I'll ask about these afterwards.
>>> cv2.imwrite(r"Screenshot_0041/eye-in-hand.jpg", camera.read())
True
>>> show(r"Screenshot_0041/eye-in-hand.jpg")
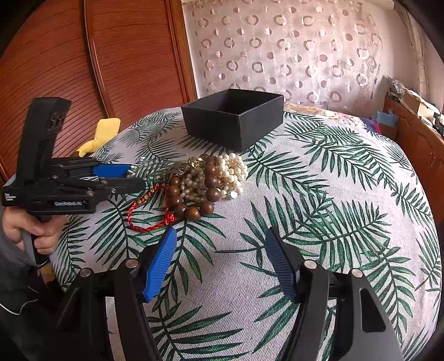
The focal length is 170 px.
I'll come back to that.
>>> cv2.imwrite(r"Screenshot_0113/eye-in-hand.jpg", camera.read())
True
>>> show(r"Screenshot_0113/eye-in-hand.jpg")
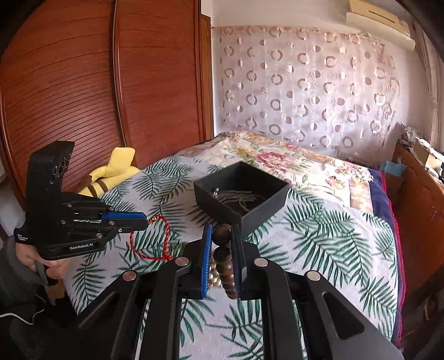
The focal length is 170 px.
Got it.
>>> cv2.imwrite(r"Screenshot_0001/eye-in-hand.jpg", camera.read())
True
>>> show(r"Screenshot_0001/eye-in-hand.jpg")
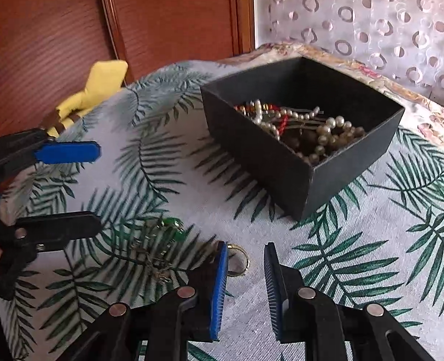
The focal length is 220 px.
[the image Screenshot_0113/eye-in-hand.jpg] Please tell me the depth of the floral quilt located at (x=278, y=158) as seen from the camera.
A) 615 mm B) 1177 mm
B) 1177 mm

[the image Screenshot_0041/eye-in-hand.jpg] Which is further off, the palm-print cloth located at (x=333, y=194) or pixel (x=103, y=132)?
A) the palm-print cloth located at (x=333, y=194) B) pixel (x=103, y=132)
B) pixel (x=103, y=132)

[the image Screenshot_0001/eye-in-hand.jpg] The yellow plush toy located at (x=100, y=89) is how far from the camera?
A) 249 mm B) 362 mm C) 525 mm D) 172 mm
C) 525 mm

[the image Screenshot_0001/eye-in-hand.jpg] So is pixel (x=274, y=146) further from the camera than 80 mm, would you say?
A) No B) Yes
B) Yes

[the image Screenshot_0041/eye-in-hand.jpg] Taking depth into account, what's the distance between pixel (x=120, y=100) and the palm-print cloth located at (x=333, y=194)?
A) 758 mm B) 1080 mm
B) 1080 mm

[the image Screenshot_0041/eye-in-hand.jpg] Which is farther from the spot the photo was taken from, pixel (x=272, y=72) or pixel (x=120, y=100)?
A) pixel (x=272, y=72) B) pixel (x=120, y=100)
A) pixel (x=272, y=72)

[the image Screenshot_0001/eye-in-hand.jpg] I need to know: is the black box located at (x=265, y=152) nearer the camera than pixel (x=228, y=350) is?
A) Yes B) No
B) No

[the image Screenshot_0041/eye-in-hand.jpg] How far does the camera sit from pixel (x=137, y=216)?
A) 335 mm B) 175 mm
B) 175 mm

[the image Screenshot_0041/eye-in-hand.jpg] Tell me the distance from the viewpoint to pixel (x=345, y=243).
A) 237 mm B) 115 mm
B) 115 mm

